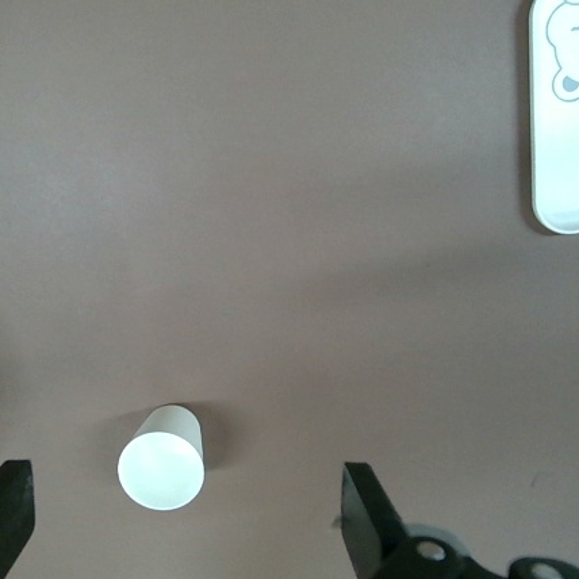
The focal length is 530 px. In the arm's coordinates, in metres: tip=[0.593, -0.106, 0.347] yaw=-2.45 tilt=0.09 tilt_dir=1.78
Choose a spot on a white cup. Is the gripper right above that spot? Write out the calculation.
White cup: pixel (160, 466)
Spot straight below the gripper: (225, 294)
Offset right in the image ≈ -0.059 m
Offset up in the image ≈ -0.140 m
Image right, in the arm's axes = (cos(yaw), sin(yaw)) = (cos(-2.45), sin(-2.45)) = (-0.770, -0.638)
Image up, in the arm's axes = (-sin(yaw), cos(yaw)) = (0.638, -0.770)
Move = offset right × image right + offset up × image up = -0.059 × (-0.770, -0.638) + (-0.140) × (0.638, -0.770) = (-0.044, 0.145) m
New position = tip + move = (0.593, -0.106) + (-0.044, 0.145) = (0.549, 0.039) m
Distance to move = √((-0.044)² + 0.145²) = 0.152 m
Lined up (within 0.02 m)? 0.152 ≥ 0.02, so no
